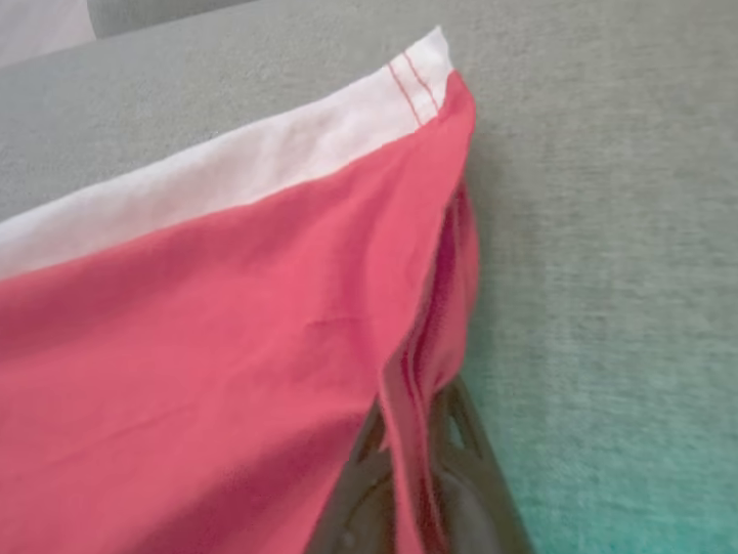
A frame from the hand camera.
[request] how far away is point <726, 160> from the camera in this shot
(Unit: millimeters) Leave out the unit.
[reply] 117
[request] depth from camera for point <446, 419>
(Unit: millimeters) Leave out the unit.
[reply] 83
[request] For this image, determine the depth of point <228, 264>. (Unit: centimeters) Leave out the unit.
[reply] 13.7
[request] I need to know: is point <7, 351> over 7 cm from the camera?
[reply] Yes.
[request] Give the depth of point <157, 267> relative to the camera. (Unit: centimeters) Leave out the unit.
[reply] 14.0
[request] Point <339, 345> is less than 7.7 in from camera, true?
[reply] Yes.
